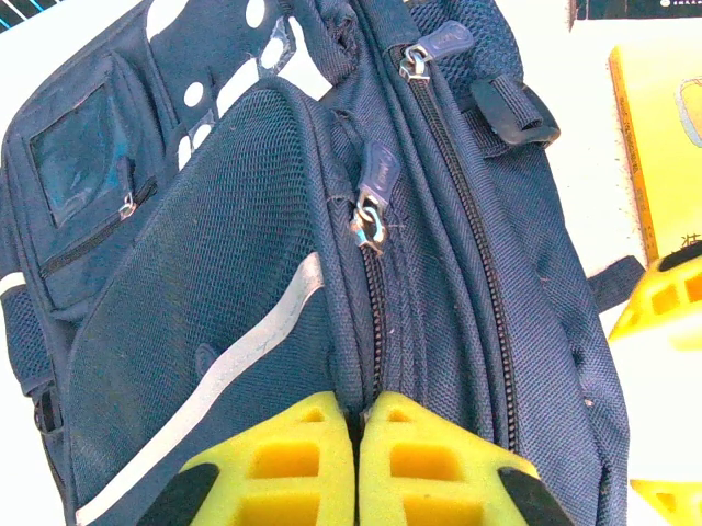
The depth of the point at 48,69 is 389mm.
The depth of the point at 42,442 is 304mm.
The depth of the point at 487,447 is 68mm.
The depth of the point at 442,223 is 115mm.
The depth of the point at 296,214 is 110mm.
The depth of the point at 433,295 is 110mm.
